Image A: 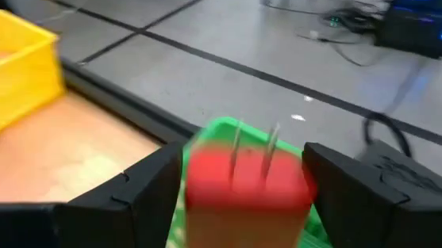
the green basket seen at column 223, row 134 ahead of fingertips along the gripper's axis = 2.4 cm.
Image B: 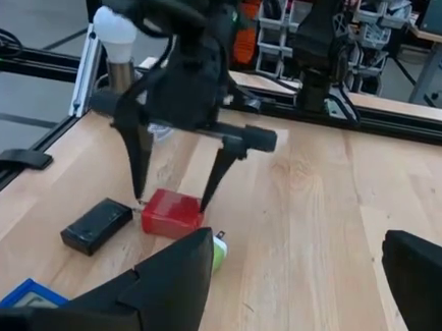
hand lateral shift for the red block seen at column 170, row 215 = 10.7 cm left.
